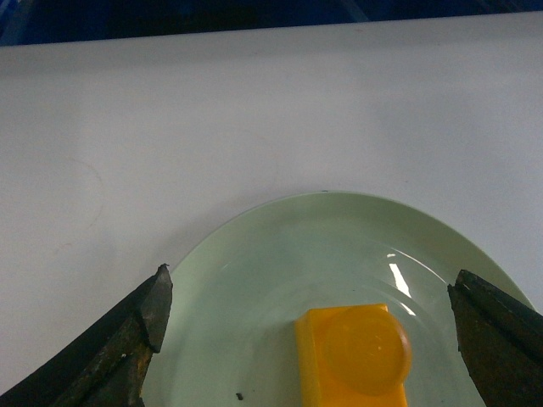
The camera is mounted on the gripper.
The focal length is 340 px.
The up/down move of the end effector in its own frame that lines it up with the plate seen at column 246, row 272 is 1.6 inches down.
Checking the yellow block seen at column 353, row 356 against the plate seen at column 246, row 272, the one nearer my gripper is the yellow block.
